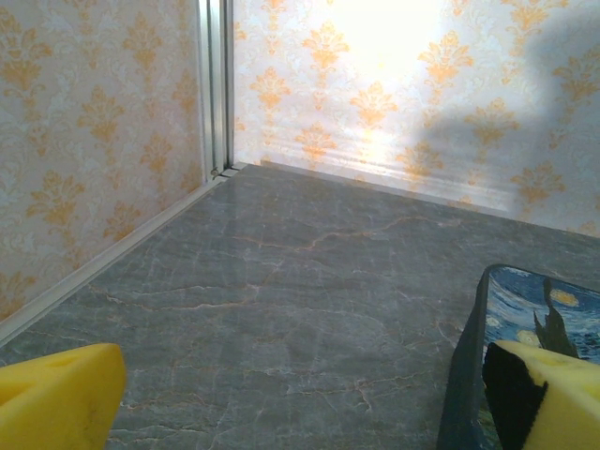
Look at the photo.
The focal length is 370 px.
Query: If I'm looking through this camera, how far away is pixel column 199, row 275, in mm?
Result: 309 mm.
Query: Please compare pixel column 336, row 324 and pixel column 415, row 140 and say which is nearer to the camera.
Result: Pixel column 336, row 324.
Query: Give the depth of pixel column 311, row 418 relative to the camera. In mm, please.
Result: 208 mm.
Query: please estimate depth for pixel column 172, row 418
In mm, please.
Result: 201 mm.
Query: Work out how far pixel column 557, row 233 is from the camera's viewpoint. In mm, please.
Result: 414 mm.
